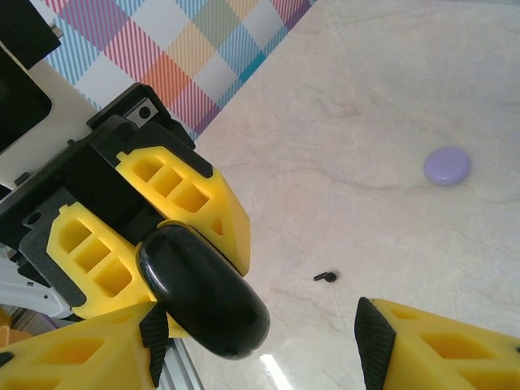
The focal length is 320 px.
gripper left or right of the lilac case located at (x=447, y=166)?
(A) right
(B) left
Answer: (B)
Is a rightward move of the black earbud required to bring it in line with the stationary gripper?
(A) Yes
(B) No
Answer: (B)
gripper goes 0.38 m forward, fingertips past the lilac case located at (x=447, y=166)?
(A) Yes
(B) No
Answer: (A)
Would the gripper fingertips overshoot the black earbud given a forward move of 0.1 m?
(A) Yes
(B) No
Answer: (B)
